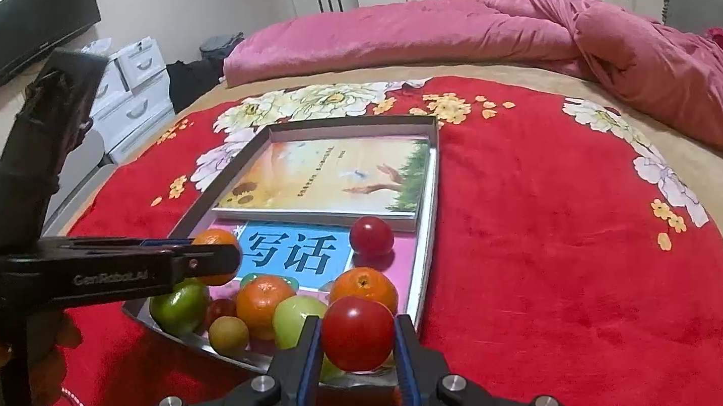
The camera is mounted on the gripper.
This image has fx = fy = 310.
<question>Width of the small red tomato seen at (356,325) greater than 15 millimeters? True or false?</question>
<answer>true</answer>
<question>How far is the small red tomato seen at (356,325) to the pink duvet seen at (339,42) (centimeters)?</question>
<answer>approx 72.8 centimeters</answer>
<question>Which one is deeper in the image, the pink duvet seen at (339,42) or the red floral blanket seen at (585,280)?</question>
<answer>My answer is the pink duvet.</answer>
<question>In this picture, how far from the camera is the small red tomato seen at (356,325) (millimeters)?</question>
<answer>Around 107 millimeters.</answer>
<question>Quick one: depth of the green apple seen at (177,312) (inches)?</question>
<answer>Its depth is about 7.3 inches.</answer>
